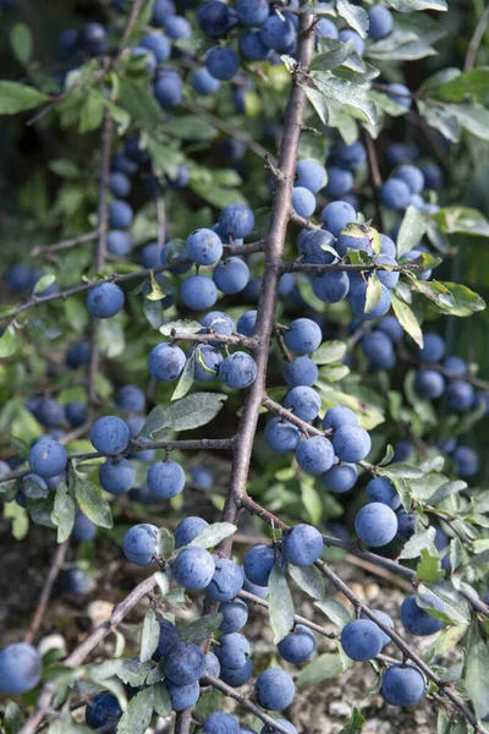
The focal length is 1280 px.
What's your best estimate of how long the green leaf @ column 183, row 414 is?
Approx. 3cm.
